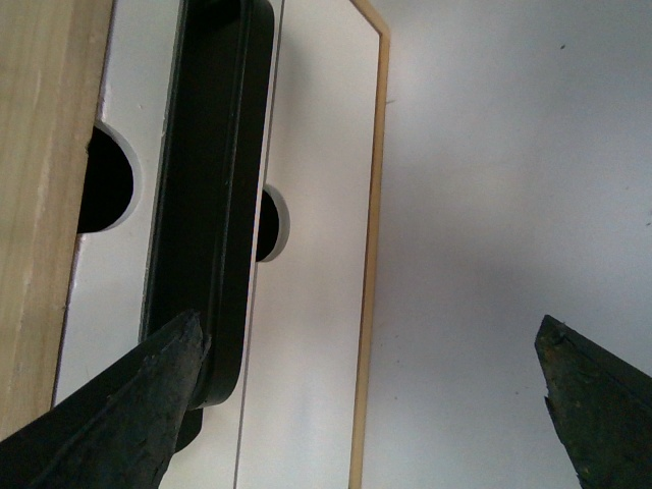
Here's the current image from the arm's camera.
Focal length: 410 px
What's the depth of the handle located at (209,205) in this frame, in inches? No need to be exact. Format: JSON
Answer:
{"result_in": 6}
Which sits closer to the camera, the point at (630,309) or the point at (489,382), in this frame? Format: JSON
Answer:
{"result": "point at (630,309)"}
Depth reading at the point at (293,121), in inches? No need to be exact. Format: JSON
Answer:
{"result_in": 9}
